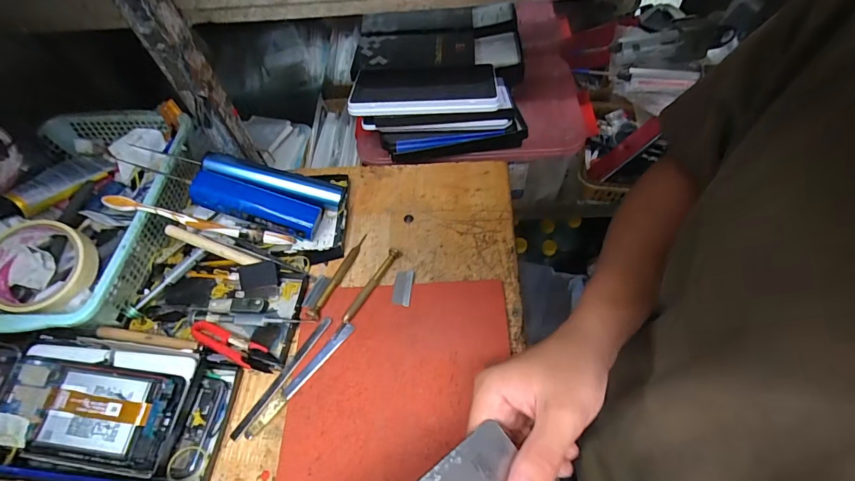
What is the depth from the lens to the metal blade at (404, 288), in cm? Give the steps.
Edges: (408, 269), (402, 306)
Actual size across the line of sight ≈ 3.9 cm
Apparent size = √((408 − 402)² + (306 − 269)²) = 37 px
Focal length ≈ 420 px
Distance from the camera = focal length × actual size / apparent size = 420 × 3.9 / 37 = 44.3 cm
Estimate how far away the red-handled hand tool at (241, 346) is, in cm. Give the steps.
Edges: (191, 326), (280, 368)
Actual size across the line of sight ≈ 9.4 cm
Apparent size = √((280 − 191)² + (368 − 326)²) = 98 px
Distance from the camera = focal length × actual size / apparent size = 420 × 9.4 / 98 = 40.3 cm
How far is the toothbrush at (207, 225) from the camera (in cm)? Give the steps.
Edges: (101, 198), (292, 244)
Actual size across the line of sight ≈ 21.0 cm
Apparent size = √((292 − 101)² + (244 − 198)²) = 196 px
Distance from the camera = focal length × actual size / apparent size = 420 × 21.0 / 196 = 45.0 cm
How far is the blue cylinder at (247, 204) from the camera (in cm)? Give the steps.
Edges: (190, 185), (316, 226)
Actual size across the line of sight ≈ 14.4 cm
Apparent size = √((316 − 190)² + (226 − 185)²) = 133 px
Distance from the camera = focal length × actual size / apparent size = 420 × 14.4 / 133 = 45.5 cm
